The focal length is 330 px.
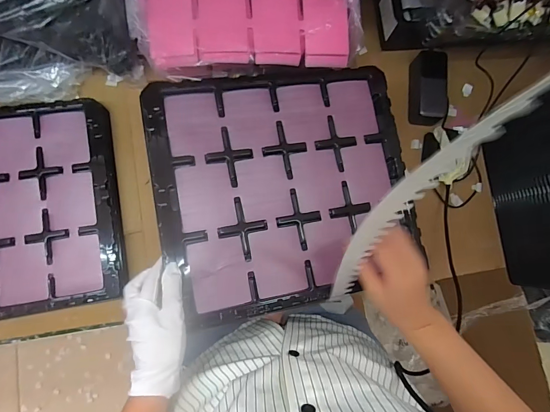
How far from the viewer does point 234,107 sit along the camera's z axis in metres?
0.48

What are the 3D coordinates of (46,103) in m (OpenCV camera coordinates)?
(-0.386, -0.174, 0.561)

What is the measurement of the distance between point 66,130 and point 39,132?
43mm

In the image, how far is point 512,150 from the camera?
2.246ft

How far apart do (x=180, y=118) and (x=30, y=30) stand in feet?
0.78

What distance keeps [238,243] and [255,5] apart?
14.33 inches

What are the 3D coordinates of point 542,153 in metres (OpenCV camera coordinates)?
(0.488, -0.096, 0.605)

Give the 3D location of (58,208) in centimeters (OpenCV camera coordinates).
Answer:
(-35.3, 0.5, 54.3)

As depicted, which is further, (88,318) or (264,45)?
(88,318)

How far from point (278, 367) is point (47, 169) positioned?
48.4 centimetres

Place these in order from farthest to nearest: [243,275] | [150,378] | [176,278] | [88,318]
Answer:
1. [88,318]
2. [243,275]
3. [176,278]
4. [150,378]

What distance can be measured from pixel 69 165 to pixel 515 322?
3.650 feet

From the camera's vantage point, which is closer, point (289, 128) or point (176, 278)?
point (176, 278)

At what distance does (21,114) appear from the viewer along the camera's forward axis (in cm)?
54.6

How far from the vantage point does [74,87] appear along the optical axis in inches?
22.30

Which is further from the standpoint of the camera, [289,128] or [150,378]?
[289,128]

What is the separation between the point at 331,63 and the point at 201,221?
0.33m

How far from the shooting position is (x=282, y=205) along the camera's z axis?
0.47m

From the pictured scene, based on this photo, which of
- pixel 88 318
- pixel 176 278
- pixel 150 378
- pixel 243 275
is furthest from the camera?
pixel 88 318

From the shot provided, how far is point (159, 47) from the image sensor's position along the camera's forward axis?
19.56 inches

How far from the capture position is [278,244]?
1.528ft

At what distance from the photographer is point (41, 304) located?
52.3 cm

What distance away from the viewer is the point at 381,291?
0.38m
